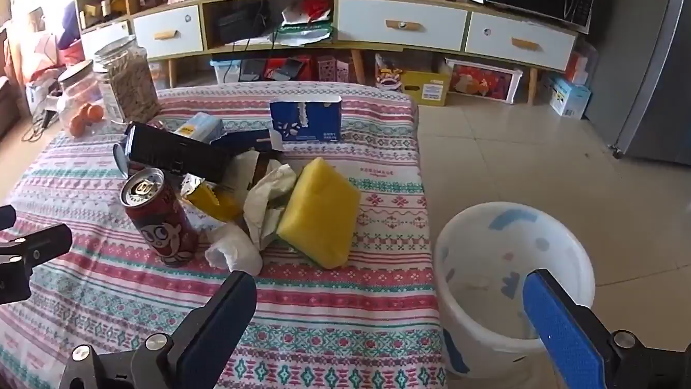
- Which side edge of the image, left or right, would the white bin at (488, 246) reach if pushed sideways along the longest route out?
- left
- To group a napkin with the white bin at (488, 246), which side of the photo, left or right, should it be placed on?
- right
